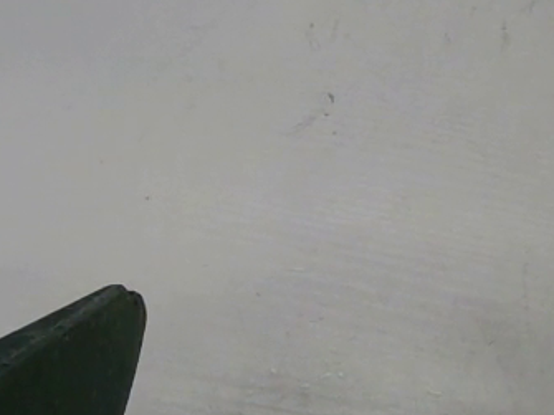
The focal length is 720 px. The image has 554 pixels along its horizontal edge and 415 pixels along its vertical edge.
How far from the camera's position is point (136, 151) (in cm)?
26.1

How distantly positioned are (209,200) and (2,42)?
0.111m

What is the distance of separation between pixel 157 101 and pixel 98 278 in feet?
0.233

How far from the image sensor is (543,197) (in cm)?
23.5

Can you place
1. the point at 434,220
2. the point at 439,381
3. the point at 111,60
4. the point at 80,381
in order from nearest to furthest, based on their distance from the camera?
the point at 80,381, the point at 439,381, the point at 434,220, the point at 111,60

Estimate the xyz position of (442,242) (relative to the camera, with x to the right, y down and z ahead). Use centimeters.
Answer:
(5.5, 1.1, 23.1)

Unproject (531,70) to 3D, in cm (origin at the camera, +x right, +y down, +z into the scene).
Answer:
(9.6, -5.2, 26.1)

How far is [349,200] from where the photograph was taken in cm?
24.3

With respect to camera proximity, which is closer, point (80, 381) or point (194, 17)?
point (80, 381)

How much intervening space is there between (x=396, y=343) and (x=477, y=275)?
3.5cm

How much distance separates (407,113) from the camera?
0.845 feet

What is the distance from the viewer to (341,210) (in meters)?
0.241

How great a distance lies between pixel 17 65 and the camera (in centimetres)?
28.6

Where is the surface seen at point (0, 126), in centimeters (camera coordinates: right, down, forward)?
(-9.8, -2.9, 27.2)

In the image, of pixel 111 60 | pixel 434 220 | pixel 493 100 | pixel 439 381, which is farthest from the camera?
pixel 111 60

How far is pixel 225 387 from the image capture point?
0.216 meters

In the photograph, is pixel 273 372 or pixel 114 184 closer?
pixel 273 372

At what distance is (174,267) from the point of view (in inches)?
9.36

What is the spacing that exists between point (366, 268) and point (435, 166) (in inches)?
1.81

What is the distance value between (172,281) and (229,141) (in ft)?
0.182

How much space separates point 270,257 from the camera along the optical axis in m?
0.236

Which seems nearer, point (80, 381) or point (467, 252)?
point (80, 381)
